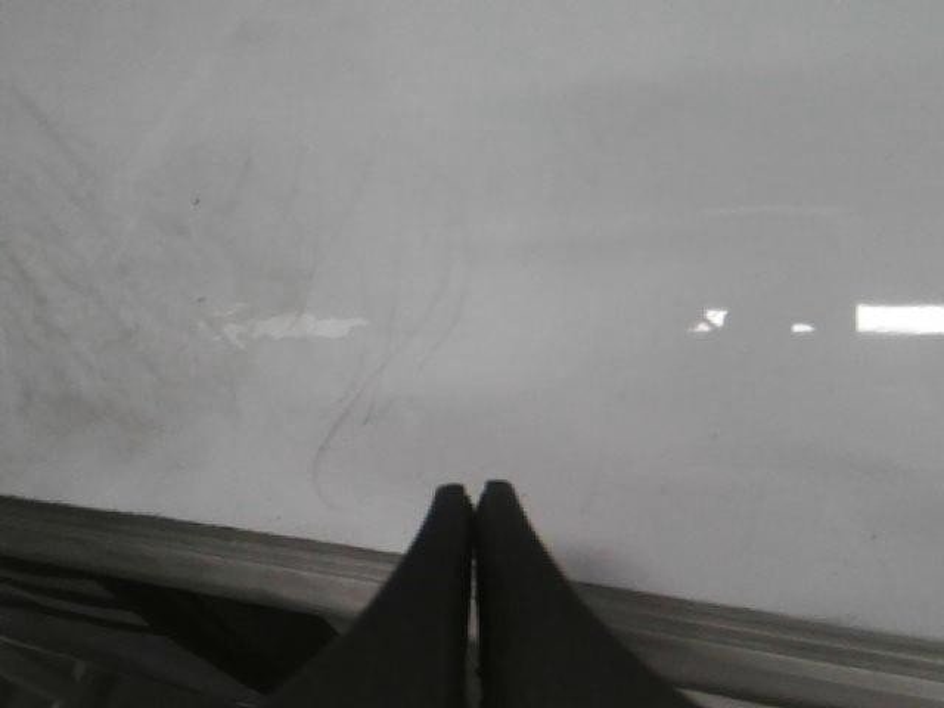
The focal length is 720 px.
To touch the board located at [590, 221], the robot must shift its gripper 27 millimeters right, 37 millimeters up and 71 millimeters forward.
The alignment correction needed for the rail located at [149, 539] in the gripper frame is 103 millimeters left and 70 millimeters down.
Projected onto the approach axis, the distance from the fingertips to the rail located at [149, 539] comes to 97 millimeters.
